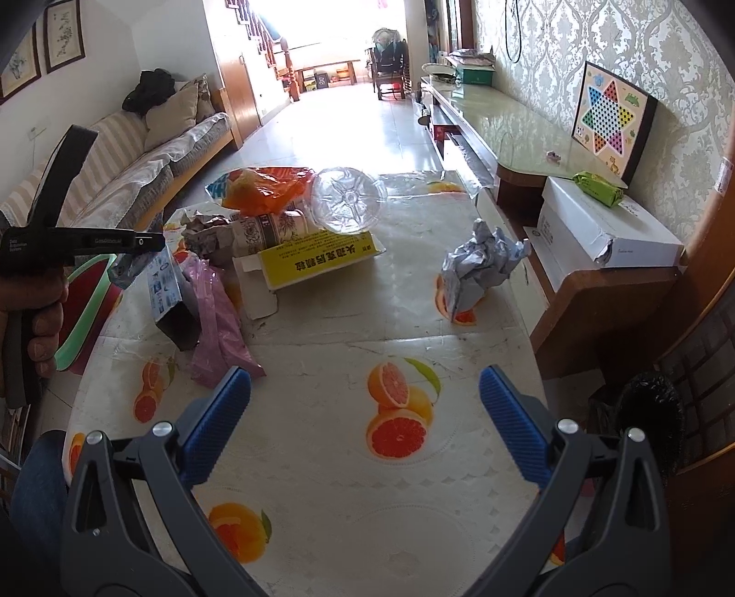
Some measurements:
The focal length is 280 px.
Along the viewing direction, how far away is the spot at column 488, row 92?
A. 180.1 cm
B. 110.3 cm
B. 110.3 cm
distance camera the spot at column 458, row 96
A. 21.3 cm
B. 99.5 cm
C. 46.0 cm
B. 99.5 cm
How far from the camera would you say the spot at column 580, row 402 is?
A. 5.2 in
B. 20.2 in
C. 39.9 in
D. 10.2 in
B. 20.2 in
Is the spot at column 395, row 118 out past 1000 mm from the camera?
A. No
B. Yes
B. Yes
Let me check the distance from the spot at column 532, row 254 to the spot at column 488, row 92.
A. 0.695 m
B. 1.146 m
B. 1.146 m
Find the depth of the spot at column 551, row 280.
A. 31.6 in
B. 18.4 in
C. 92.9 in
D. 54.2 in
B. 18.4 in
